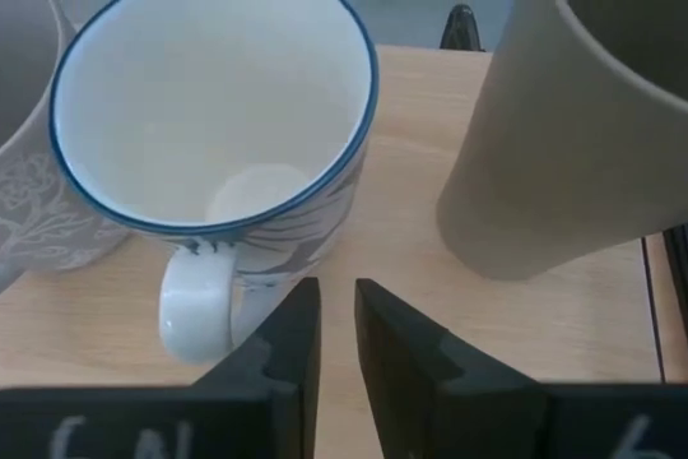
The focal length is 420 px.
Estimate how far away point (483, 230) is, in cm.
15.2
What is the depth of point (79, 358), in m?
0.19
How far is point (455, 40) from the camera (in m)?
0.39
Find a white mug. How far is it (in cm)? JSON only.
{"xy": [161, 75], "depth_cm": 13.2}
